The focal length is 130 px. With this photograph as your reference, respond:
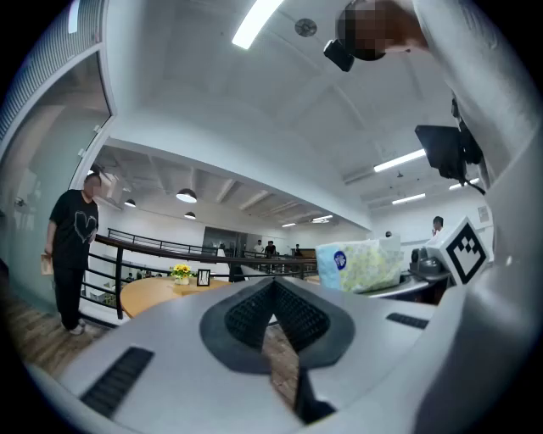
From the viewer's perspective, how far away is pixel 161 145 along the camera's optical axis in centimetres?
111.9

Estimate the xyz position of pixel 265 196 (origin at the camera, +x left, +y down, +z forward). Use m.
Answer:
(0.218, -0.728, 4.909)

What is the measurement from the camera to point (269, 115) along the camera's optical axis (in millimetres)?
2191

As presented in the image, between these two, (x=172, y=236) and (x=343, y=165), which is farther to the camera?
(x=172, y=236)

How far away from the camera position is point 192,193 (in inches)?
101.12

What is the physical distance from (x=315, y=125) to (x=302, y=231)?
4982 millimetres

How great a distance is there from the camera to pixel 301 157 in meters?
2.553

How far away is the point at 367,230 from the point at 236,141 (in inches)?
206.22

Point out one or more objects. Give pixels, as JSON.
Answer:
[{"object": "packet", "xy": [361, 265]}]

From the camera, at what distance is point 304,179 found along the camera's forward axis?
7.956 feet

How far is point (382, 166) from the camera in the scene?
6.210 feet

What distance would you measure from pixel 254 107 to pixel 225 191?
348.5cm

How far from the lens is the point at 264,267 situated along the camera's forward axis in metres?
5.145

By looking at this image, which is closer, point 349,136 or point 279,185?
point 279,185

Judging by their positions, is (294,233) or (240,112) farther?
(294,233)

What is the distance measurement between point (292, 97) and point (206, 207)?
5.374 meters

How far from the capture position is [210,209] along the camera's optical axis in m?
5.659

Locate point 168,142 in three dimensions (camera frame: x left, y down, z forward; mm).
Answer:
(1247, -874, 1172)
